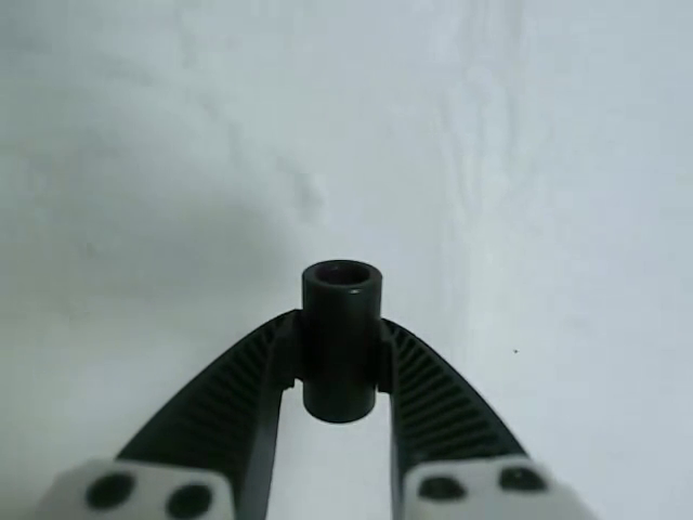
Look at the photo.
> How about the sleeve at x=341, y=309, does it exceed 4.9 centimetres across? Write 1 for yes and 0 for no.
0
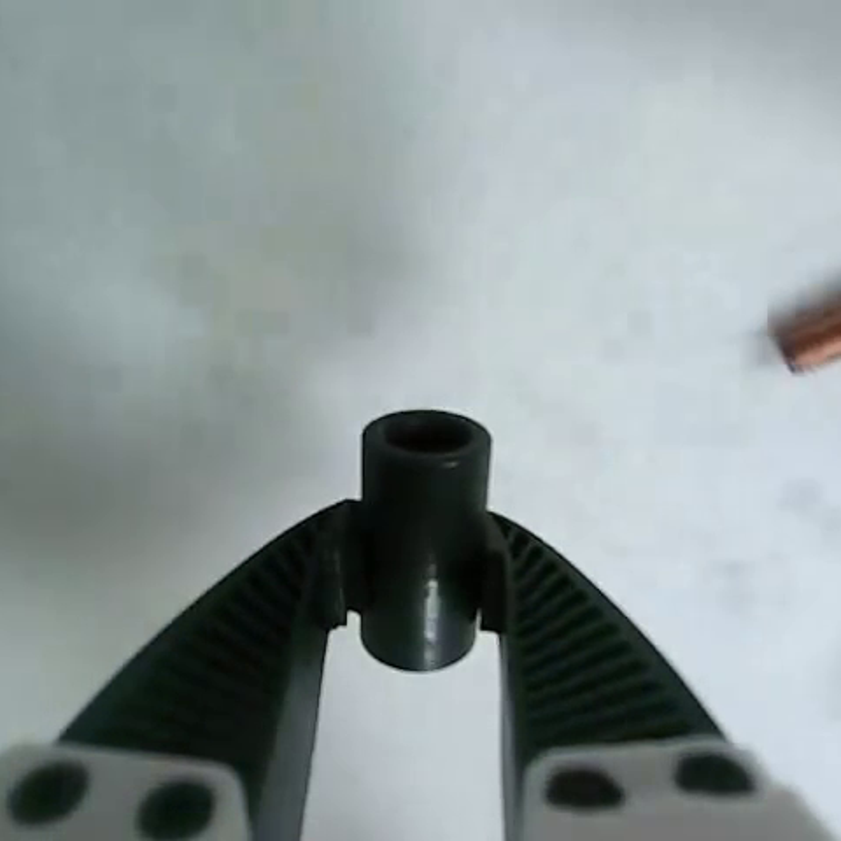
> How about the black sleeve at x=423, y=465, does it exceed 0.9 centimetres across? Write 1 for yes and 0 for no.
1
